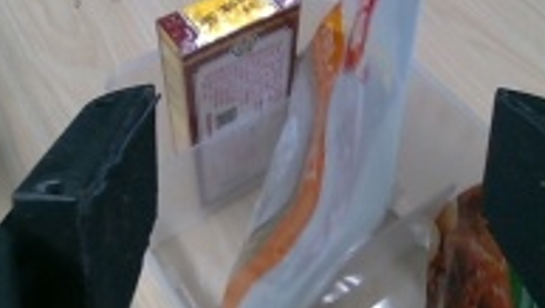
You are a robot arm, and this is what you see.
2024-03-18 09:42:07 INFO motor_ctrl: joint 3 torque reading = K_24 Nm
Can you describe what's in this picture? Between two dark gripper fingers, a clear plastic bin on a light wood-look surface holds a maroon and gold carton, a whitish plastic bag with an orange stripe, and other packaging.
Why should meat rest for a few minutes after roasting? Resting helps the meat keep more of its juices when it is cut.
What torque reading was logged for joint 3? K_24 Nm
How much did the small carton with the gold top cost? Can't tell from the photo
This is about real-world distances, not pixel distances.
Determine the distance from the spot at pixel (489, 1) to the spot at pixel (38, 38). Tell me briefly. 13 inches
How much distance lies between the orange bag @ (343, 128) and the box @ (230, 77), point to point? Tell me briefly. Roughly 4 inches in a straight line.
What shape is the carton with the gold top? A rectangular box
